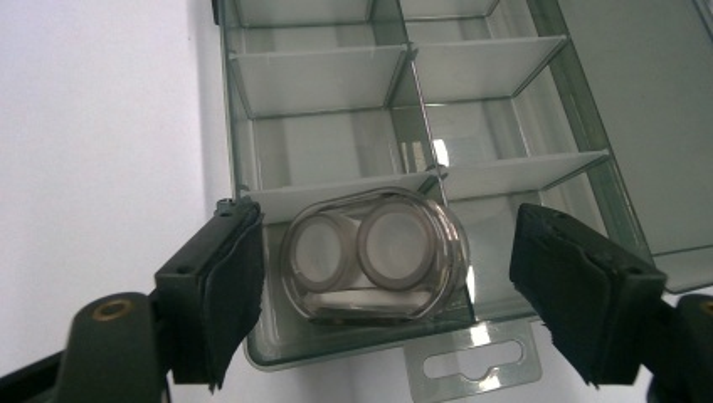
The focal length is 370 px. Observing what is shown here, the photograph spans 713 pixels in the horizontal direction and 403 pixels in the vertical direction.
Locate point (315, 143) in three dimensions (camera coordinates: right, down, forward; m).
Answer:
(-0.018, -0.025, 0.160)

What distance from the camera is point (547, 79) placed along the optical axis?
167 mm

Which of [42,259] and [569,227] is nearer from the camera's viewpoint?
[569,227]

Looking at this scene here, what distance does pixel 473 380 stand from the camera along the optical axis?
108mm

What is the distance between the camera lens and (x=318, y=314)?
99 mm

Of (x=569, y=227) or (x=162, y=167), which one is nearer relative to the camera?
(x=569, y=227)

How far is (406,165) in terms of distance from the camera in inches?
6.18

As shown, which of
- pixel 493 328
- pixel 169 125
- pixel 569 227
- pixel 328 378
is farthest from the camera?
pixel 169 125

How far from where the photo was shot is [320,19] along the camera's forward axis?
0.173 metres

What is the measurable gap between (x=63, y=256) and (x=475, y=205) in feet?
0.543

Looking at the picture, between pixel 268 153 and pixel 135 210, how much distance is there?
0.187ft

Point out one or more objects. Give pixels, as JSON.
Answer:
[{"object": "small clear case", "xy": [374, 256]}]

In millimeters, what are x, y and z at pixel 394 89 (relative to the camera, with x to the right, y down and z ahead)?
(16, -46, 151)

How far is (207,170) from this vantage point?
6.00 inches

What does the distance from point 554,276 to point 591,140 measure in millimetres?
82

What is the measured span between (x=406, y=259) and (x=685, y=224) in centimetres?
15.4

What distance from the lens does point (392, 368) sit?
140 millimetres

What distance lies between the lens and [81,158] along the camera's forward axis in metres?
0.148
